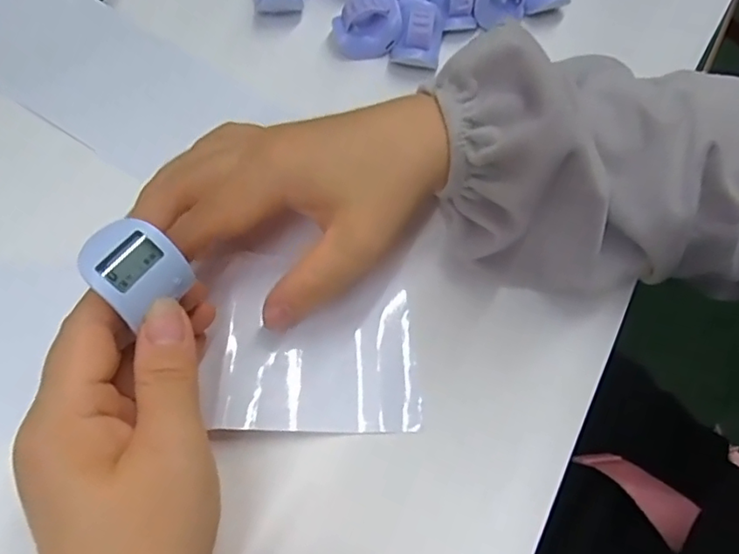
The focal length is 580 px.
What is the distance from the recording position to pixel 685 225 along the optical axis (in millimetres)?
268

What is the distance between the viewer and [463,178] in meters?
0.26

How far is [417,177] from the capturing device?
0.24 m

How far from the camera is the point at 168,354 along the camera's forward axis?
20.1 centimetres

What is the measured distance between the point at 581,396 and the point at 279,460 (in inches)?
5.74

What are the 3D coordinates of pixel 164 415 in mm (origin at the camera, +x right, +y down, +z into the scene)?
(-67, 46, 189)

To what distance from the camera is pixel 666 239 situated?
0.27 meters

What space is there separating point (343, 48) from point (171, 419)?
25.5 centimetres

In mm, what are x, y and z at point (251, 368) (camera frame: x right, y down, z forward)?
(-53, 41, 258)

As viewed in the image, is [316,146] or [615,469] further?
[615,469]

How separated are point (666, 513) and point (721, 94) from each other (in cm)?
23.8

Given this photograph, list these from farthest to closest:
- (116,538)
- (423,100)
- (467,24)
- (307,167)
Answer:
(467,24)
(423,100)
(307,167)
(116,538)

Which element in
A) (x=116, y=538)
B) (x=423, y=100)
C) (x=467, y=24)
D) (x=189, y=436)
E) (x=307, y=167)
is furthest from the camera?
(x=467, y=24)

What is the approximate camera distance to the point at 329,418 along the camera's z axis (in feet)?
0.87

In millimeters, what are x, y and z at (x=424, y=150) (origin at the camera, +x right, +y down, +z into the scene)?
(23, -54, 247)

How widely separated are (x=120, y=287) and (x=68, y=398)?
0.132 ft

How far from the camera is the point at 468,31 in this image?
1.227ft

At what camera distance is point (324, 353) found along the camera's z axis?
11.01 inches

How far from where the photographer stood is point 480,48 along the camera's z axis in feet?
0.83

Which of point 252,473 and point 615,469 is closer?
point 252,473

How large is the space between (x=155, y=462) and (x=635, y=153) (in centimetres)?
23.1

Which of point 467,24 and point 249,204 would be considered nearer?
point 249,204

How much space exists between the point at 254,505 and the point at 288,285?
0.308ft
